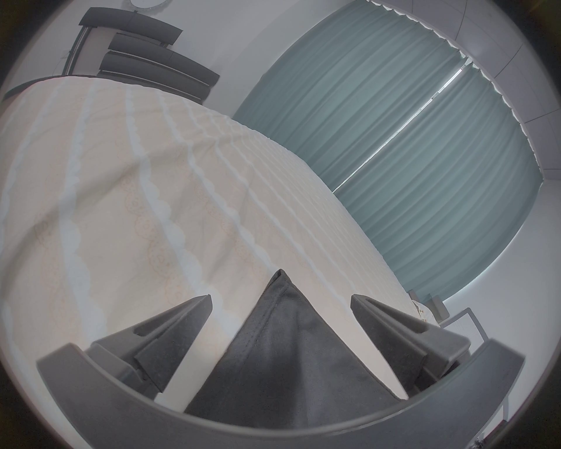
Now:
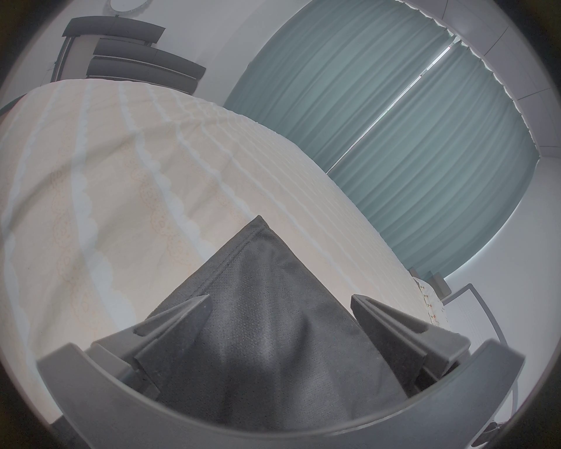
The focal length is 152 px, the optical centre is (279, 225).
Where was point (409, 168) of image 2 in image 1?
[415, 191]
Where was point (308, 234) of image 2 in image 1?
[325, 279]
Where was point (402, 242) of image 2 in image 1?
[405, 266]
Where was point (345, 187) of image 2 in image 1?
[350, 207]
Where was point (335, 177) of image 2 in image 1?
[341, 196]
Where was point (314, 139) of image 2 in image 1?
[323, 156]
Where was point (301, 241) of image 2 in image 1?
[320, 289]
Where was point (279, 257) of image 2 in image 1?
[302, 318]
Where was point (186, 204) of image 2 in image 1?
[204, 265]
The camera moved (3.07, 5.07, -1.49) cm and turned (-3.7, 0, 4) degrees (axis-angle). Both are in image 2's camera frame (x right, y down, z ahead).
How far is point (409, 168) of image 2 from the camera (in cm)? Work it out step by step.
In image 1: (415, 191)
Lens distortion: too large to triangulate
Depth by eye ≈ 101.0 cm
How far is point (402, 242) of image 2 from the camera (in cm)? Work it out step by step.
In image 1: (405, 266)
Lens distortion: too large to triangulate
Depth by eye ≈ 121.7 cm
